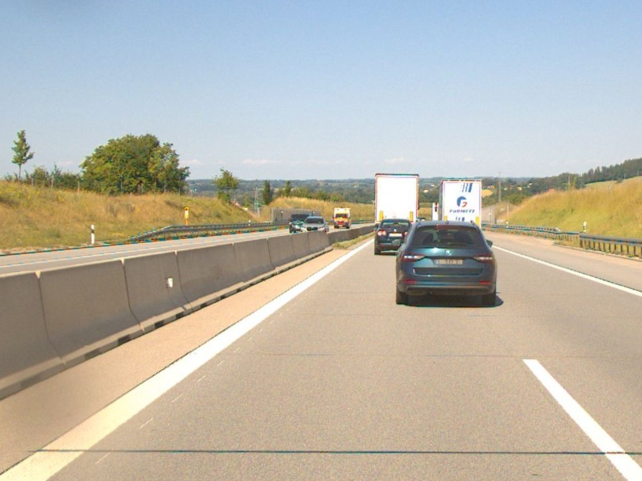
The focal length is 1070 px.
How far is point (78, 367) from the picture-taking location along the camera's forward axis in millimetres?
11697

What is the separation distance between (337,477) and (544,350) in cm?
641

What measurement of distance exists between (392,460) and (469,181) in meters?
62.6

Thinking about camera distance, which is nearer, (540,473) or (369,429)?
(540,473)

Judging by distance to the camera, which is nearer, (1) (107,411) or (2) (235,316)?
(1) (107,411)

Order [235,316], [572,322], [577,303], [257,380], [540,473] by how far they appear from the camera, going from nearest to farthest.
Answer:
[540,473], [257,380], [572,322], [235,316], [577,303]

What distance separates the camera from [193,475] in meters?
6.55

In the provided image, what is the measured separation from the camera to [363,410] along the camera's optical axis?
8.57 m

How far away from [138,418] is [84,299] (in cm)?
466

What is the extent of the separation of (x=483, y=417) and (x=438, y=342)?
200 inches

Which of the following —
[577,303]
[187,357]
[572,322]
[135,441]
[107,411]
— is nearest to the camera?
[135,441]

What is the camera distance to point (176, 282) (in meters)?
17.0

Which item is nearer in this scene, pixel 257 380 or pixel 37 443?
pixel 37 443

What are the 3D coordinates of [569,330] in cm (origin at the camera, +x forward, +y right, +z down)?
(1458, 345, 120)

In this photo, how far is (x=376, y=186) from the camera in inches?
2488

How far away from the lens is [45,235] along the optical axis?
61.9 m

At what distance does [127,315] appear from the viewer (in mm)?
14437

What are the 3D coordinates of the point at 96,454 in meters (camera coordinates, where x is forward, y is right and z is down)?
(7.21, -1.46, 1.33)

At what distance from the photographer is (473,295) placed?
1689 centimetres

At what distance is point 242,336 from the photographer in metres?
14.1

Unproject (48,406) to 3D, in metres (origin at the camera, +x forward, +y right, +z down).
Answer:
(9.17, -2.25, 1.31)

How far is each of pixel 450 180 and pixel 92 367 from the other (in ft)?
191

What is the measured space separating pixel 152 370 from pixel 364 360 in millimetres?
2214
